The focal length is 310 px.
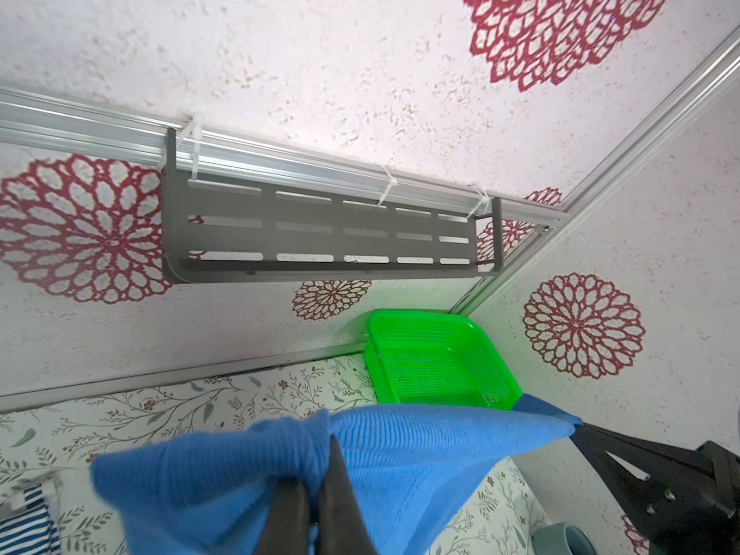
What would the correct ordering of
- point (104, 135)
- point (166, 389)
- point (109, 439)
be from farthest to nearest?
point (166, 389) > point (109, 439) > point (104, 135)

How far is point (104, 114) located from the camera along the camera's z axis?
22.2cm

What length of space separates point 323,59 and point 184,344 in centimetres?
46.3

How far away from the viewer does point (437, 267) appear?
496 mm

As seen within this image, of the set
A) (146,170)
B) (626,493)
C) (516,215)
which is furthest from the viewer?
(516,215)

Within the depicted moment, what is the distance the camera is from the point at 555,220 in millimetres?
734

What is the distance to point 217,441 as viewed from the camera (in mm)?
79

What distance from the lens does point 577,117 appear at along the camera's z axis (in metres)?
0.545

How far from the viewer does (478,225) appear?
0.573 m

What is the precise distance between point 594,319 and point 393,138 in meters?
0.602

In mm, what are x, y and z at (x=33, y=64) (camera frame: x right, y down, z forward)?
(-243, -146, 185)

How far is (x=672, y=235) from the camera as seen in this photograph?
654 mm

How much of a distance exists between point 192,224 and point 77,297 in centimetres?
21.7

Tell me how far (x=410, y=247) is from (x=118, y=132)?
0.360 meters

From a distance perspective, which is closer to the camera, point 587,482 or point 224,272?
point 224,272

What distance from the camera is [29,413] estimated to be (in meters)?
0.367

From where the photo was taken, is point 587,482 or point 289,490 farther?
point 587,482

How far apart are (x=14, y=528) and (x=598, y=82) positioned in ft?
3.009

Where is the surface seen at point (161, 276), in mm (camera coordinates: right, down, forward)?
(-280, -1, 376)

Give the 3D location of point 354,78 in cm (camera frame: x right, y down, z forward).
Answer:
(-1.9, -19.0, 31.6)

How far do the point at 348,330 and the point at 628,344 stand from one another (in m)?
0.550

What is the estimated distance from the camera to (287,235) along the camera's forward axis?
334mm

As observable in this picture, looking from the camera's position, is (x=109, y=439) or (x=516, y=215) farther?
(x=516, y=215)
